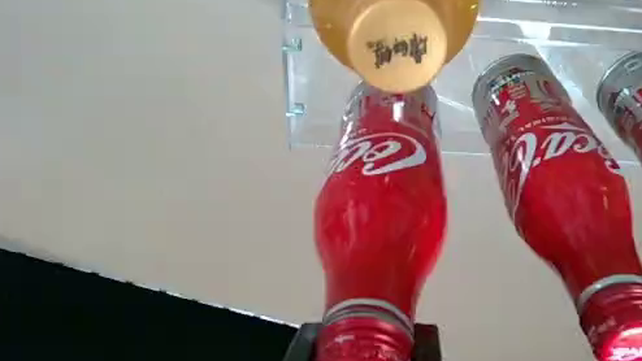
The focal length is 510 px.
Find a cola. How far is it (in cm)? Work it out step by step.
Position in the image: (564, 186)
Endpoints: (524, 239), (625, 188)
Size in pixels = √((625 − 524)² + (239 − 188)²) = 113 px
Actual size ≈ 4.5 cm
Depth = focal length × actual size / size in pixels = 510 × 4.5 / 113 = 20.3 cm
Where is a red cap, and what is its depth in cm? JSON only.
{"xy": [630, 329], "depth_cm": 15.9}
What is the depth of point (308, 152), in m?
0.515
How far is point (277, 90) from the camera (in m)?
0.472
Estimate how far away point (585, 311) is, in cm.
17.3
